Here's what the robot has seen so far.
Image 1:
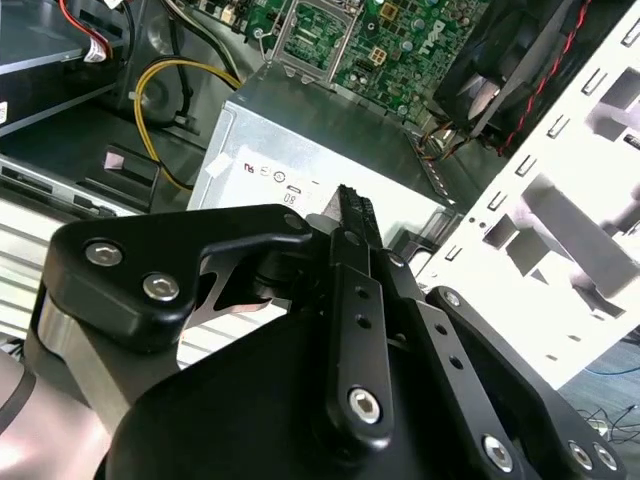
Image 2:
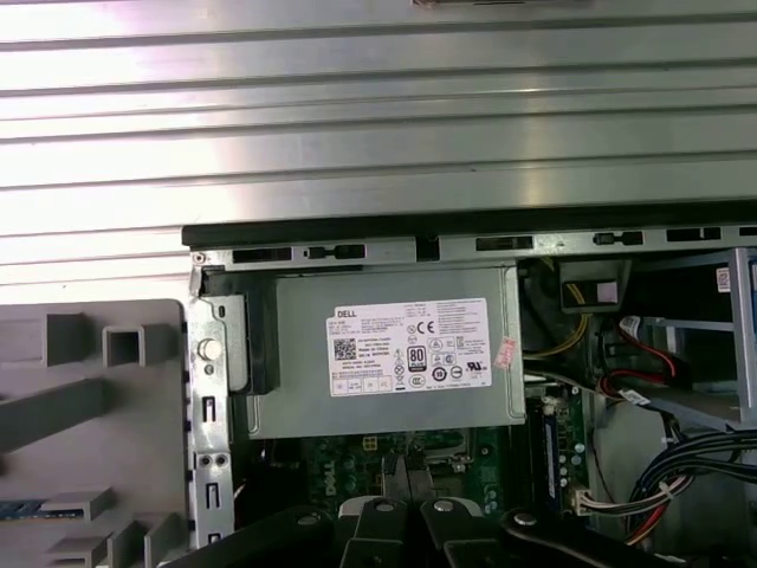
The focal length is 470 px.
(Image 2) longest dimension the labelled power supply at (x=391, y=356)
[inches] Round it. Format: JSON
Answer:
{"estimate_in": 5}
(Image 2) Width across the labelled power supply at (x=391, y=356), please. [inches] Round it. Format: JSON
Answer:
{"estimate_in": 3}
